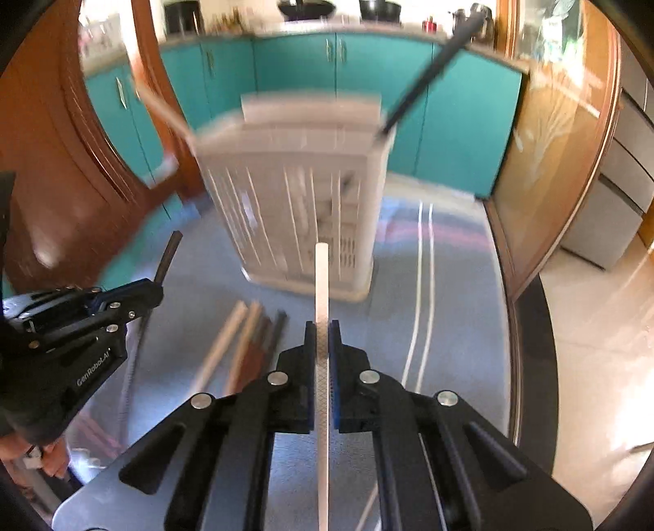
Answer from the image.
please estimate depth for the spot at pixel column 514, row 206
I need it in centimeters. Leave out the unit.
81.7
Find a black utensil and give the pixel. Answer "absent" if you can't see it.
column 425, row 78
Locate the blue tablecloth with one point. Answer "absent" if you can't see it.
column 450, row 294
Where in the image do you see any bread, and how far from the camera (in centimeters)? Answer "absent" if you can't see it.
absent
Depth estimate for the spot at pixel column 524, row 172, please. I need it in centimeters. Leave out the unit.
73.3
